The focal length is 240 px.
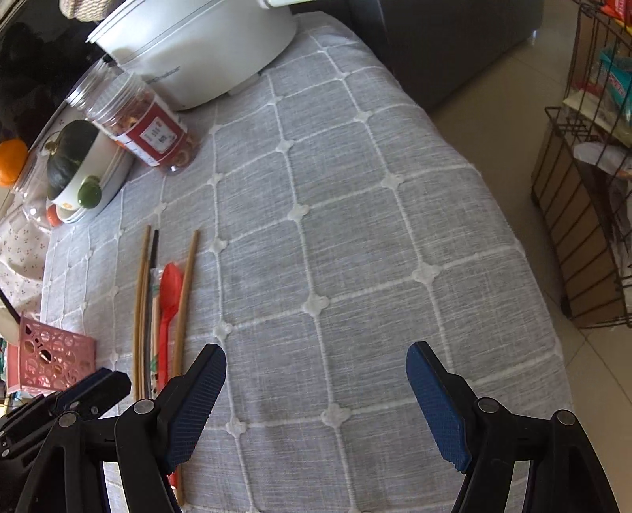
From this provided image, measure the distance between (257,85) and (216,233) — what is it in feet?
0.63

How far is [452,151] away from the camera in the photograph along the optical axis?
0.18m

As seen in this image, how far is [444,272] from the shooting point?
0.528 feet

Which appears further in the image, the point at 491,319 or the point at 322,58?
the point at 322,58

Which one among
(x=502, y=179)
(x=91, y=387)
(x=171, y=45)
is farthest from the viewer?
(x=502, y=179)

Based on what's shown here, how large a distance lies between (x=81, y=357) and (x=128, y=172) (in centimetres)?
24.3

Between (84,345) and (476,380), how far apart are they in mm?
362

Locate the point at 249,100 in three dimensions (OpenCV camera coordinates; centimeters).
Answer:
(-7.6, -18.3, 27.6)

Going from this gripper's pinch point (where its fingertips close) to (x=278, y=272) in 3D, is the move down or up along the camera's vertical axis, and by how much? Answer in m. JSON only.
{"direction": "up", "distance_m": 0.030}

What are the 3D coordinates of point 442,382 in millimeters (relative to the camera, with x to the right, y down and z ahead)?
(41, 39, 80)

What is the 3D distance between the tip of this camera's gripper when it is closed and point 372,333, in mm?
48

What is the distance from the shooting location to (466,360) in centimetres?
13.9

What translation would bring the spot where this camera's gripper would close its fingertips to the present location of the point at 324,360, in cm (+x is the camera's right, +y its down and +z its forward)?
(0.3, 2.3, 3.9)

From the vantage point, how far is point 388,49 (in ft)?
1.13

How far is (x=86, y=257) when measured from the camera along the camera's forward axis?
29.3 centimetres

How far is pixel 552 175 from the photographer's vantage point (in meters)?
0.33

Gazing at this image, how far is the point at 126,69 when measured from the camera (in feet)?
0.68

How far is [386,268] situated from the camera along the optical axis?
6.86 inches

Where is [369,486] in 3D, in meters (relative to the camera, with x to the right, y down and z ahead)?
(0.032, 0.134, 0.130)

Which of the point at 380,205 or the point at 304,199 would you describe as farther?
the point at 304,199

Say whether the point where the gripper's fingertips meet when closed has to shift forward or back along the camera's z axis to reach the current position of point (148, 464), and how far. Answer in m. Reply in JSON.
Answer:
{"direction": "back", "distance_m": 0.082}

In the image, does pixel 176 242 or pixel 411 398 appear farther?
pixel 176 242

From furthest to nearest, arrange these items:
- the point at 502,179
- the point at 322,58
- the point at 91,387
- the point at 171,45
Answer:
the point at 502,179 > the point at 322,58 > the point at 171,45 > the point at 91,387

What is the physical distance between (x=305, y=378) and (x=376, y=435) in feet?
0.19

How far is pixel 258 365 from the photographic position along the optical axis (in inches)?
7.12

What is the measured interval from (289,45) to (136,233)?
0.30 m

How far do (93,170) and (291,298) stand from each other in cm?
29.6
